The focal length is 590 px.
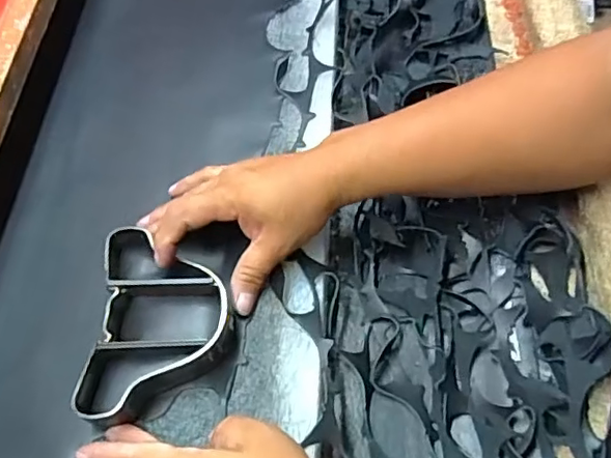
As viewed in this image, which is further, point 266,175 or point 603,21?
point 603,21

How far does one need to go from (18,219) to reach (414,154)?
1.102 feet

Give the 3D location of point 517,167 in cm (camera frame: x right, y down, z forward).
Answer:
(14.3, -4.2, 40.1)

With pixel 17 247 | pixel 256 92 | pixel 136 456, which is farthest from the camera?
pixel 256 92

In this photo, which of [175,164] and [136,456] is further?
[175,164]

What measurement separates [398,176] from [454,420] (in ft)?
0.56

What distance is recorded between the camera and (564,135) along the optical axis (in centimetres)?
38.4

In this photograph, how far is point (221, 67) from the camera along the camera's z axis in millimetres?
572

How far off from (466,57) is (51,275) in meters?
0.41

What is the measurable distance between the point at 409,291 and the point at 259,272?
114 mm

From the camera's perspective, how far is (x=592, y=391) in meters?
0.39

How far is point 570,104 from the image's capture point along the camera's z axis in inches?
14.77

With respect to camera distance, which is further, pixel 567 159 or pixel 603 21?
pixel 603 21

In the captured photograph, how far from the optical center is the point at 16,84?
496 mm

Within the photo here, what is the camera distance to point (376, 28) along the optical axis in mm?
558

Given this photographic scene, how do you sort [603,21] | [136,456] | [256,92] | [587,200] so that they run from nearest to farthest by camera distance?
[136,456], [587,200], [256,92], [603,21]

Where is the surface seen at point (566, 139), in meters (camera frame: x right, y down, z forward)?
(0.170, -0.058, 0.385)

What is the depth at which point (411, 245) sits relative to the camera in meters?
0.48

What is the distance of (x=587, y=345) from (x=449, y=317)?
91 millimetres

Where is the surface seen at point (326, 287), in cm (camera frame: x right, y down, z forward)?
(1.5, 4.3, 43.7)

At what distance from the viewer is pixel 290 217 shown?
408 mm

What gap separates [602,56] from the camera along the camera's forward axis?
1.205 ft

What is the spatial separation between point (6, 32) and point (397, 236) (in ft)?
1.23
